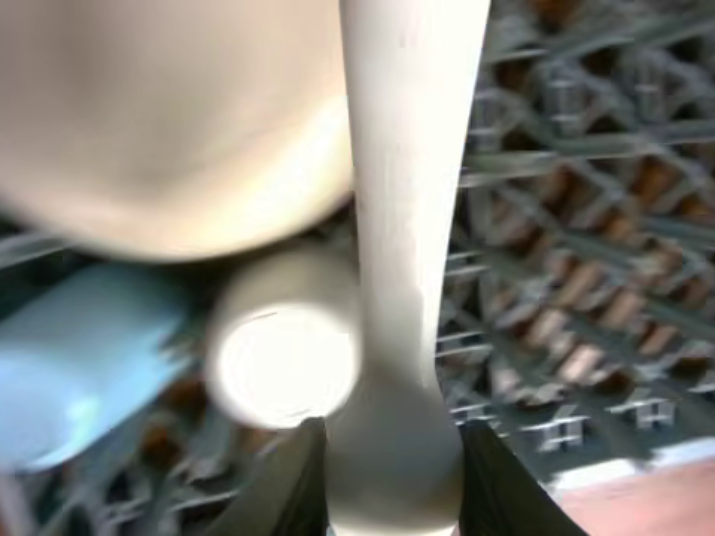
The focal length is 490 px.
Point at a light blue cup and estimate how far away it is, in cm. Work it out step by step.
Location: (70, 365)
Opposite edges: (24, 307), (111, 430)
Span in the image = sqrt((111 - 24)^2 + (430 - 307)^2) = 151 px
Actual span ≈ 6.2 cm
Depth = focal length * actual span / span in the image = 490 * 6.2 / 151 = 20.1 cm
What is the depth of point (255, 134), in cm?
17.0
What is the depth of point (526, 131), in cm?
27.8
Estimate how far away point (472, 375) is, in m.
0.307
